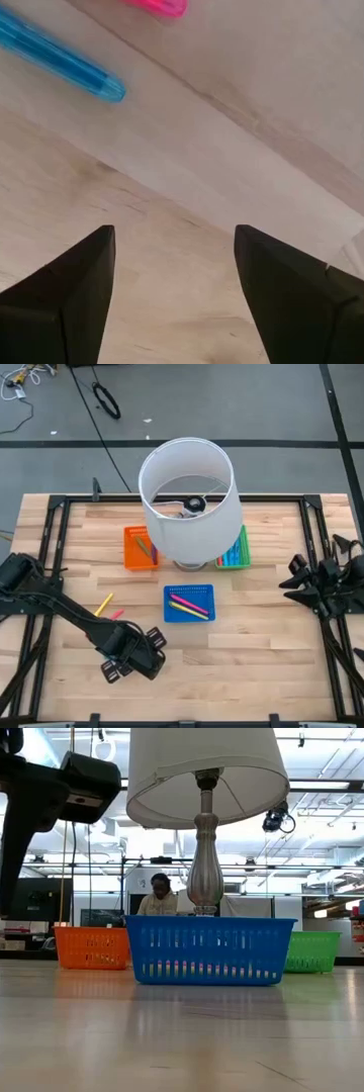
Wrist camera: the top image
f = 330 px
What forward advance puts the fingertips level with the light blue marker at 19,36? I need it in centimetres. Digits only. 2.4
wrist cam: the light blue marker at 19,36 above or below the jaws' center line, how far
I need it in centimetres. 6.5 up
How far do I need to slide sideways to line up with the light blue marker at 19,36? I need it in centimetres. 5.3 to the left
